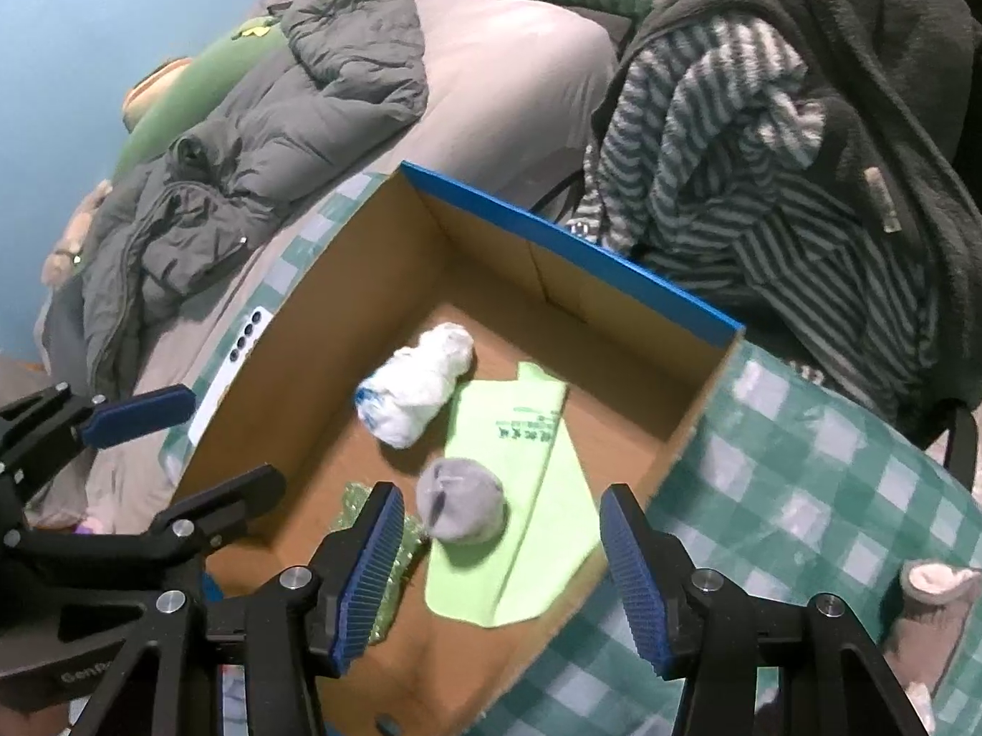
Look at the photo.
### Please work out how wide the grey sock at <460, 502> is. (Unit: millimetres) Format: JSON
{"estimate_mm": 53}

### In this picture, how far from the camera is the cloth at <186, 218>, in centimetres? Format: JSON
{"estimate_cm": 70.2}

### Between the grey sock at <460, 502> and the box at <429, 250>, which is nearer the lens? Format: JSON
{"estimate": "grey sock"}

